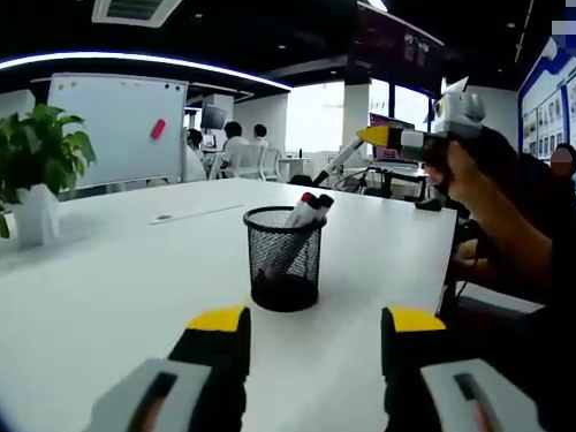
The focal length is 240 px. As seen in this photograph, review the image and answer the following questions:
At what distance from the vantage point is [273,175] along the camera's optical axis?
162.74 inches

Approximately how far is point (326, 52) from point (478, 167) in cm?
451.4

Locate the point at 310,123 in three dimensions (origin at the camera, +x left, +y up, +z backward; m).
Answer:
(-0.497, 2.127, -5.338)

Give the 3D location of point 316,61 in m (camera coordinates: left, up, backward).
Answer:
(-0.512, 3.124, -4.209)

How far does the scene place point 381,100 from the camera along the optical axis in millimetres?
4281

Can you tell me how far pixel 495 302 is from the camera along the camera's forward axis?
0.311 metres

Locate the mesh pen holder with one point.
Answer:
(282, 258)

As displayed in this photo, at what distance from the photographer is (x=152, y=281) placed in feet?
0.961

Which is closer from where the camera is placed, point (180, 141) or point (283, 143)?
point (180, 141)

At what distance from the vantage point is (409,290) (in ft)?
0.925

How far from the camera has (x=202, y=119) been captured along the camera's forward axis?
130.50 inches

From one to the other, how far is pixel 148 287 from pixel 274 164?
3.950m

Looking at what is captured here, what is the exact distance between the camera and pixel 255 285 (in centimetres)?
26.4

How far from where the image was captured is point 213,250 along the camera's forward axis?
41.0cm

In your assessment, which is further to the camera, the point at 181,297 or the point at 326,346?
the point at 181,297

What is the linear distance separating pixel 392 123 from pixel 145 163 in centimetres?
135.9

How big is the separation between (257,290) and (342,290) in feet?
0.356

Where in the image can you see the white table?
(98, 280)

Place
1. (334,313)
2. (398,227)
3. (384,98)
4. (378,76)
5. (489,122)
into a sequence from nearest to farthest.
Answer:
1. (334,313)
2. (398,227)
3. (378,76)
4. (489,122)
5. (384,98)
